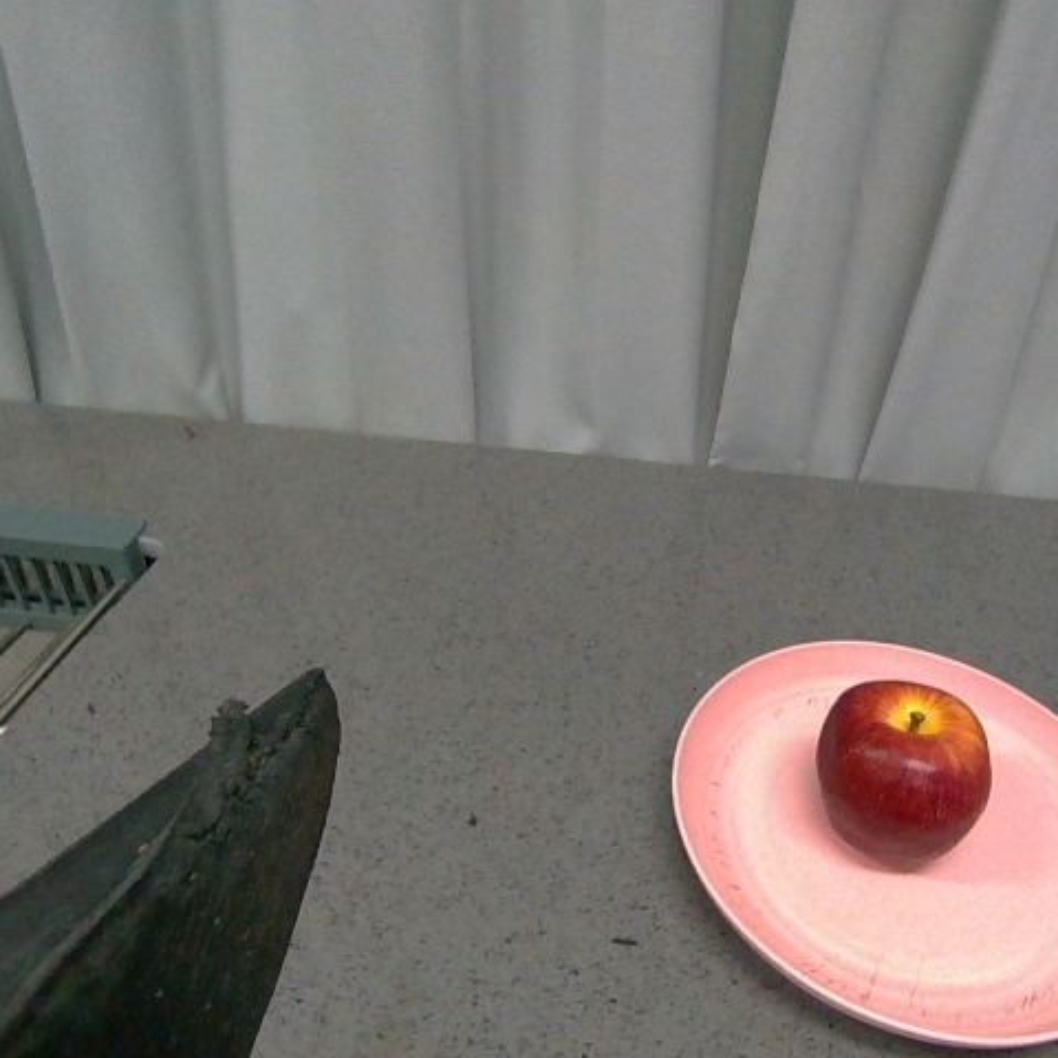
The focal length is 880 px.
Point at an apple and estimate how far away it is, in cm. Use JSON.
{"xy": [904, 748], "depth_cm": 38.3}
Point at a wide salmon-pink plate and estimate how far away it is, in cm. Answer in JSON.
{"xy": [992, 946], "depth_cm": 38.0}
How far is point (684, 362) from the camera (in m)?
0.70
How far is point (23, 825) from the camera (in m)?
0.41
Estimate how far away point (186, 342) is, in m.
0.75
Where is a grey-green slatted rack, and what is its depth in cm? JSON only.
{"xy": [12, 578], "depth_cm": 61.1}
